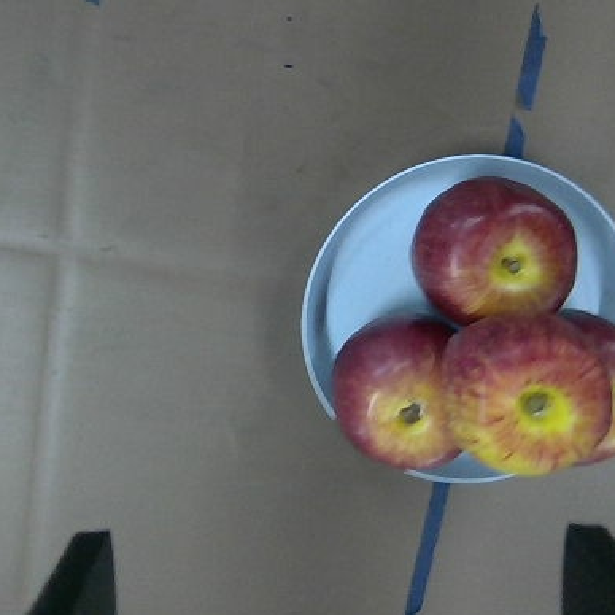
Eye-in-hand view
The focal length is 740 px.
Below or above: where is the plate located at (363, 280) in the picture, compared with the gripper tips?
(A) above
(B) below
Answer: A
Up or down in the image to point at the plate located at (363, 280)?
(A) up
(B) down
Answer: A
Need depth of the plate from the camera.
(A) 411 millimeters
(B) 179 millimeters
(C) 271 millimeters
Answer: A
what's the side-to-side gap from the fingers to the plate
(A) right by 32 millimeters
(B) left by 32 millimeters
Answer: A
